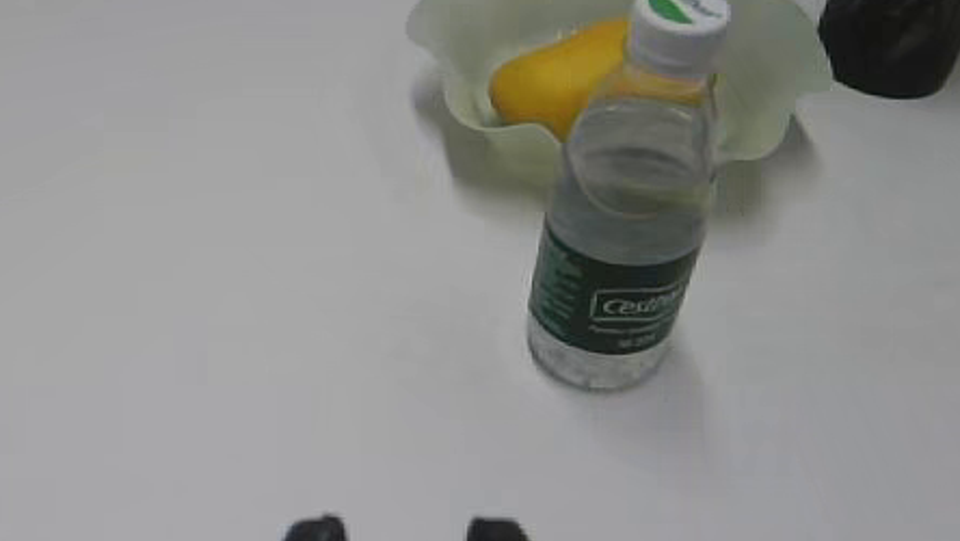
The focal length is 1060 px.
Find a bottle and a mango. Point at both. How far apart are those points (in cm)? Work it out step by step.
Bottle: pixel (632, 198), depth ≈ 37.7 cm
Mango: pixel (545, 85), depth ≈ 53.0 cm
Gap in the image plane ≈ 7.3 cm
Depth gap = 53.0 - 37.7 = 15.3 cm
Distance = √(gap in the image plane² + depth gap²) = √(7.3² + 15.3²) = 17.0 cm
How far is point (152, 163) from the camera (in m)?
0.543
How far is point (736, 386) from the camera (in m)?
0.456
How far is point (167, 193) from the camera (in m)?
0.527
